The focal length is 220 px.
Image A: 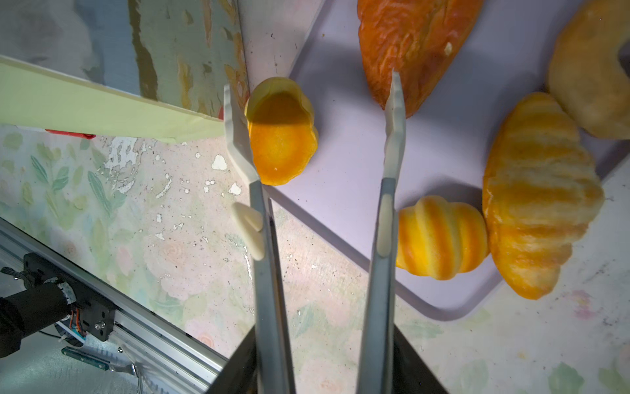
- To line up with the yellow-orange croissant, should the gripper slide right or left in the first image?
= right
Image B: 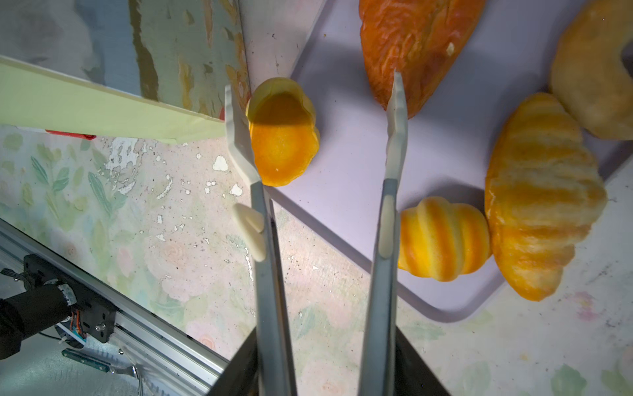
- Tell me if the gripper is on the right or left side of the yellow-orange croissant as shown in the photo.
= left
